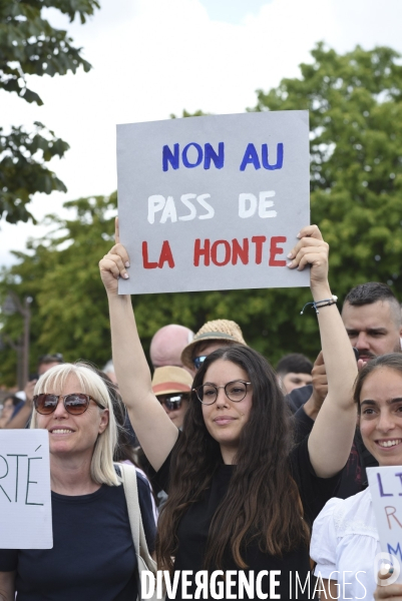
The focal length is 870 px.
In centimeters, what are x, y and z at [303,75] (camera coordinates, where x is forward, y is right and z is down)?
(2455, 288, -634)

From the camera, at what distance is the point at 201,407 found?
3566 mm

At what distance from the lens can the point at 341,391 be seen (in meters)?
3.12

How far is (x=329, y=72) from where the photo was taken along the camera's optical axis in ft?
78.2

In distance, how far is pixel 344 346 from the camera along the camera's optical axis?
10.4 ft

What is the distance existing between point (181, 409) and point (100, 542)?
1892mm

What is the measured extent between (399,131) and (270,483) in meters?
20.6

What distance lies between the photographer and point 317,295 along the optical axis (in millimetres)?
3229

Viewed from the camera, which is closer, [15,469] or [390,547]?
[390,547]

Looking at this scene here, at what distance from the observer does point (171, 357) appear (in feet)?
19.7

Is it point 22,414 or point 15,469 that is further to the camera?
point 22,414

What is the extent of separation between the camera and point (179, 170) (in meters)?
3.55

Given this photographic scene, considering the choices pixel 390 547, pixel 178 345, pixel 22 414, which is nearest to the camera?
pixel 390 547

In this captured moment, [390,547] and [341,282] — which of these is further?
[341,282]

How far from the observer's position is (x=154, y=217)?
3.54 metres

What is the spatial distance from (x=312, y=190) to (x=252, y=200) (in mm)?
20637

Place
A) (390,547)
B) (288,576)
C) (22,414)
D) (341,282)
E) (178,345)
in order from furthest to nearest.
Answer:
(341,282) → (22,414) → (178,345) → (288,576) → (390,547)

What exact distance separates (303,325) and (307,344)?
0.85 metres

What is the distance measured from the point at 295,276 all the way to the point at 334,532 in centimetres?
93

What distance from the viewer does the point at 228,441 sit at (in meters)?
3.31

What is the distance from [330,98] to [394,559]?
22.0 m

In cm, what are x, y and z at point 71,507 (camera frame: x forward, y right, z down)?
(347, -51, 82)

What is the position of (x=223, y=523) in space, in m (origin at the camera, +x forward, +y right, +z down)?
(3.10, 0.08, 0.79)
